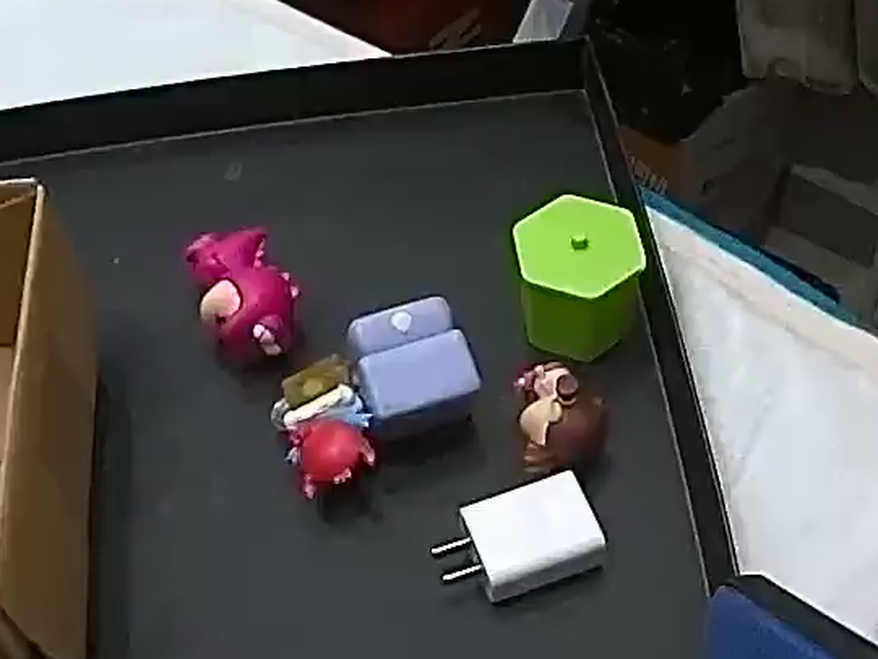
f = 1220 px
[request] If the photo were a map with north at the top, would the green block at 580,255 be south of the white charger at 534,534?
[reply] No
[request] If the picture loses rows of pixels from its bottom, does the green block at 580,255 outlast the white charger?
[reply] Yes
